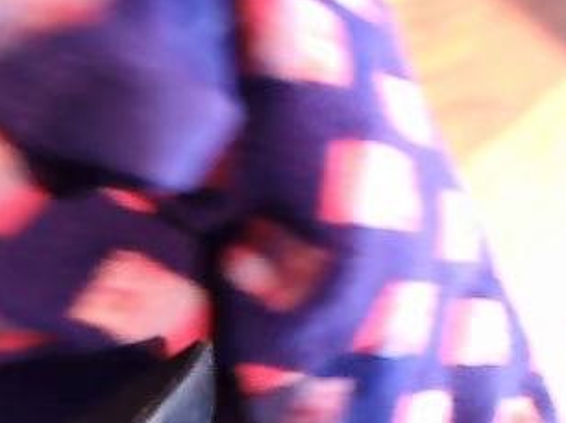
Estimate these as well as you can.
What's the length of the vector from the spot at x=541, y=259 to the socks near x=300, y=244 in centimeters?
10.2 cm
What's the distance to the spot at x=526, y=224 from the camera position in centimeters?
21.6 cm
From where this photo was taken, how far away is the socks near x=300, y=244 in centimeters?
14.2 cm
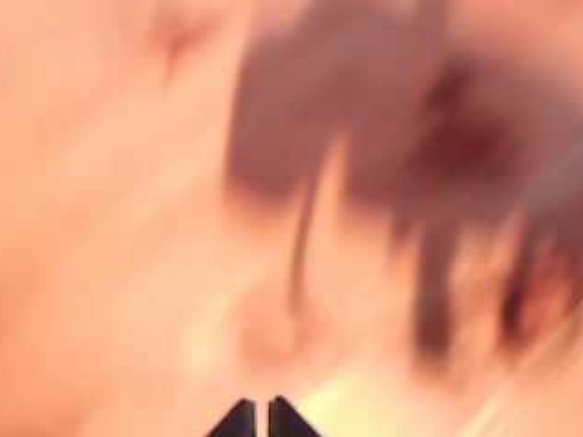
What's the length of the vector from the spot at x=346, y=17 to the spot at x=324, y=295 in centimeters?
13.7 cm
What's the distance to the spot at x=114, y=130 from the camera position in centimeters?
34.0 cm
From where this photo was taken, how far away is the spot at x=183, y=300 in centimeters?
31.6 cm
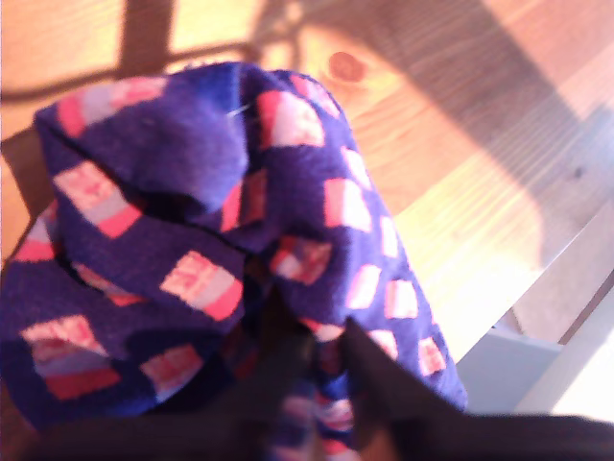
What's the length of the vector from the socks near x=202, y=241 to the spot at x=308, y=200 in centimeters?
3.3 cm
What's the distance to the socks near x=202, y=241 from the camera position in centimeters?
12.3 cm
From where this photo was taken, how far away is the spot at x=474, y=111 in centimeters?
20.5 cm
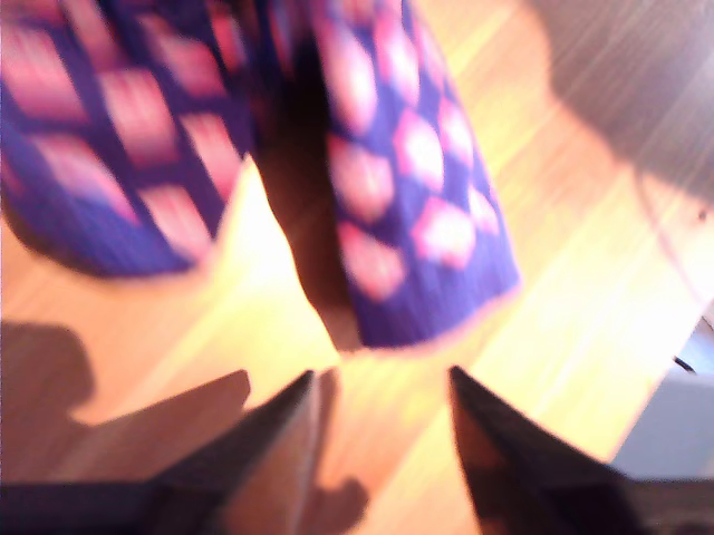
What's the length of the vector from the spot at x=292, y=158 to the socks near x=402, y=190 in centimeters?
4.7 cm
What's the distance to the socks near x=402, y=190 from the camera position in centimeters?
16.3 cm
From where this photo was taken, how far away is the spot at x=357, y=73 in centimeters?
15.3 cm
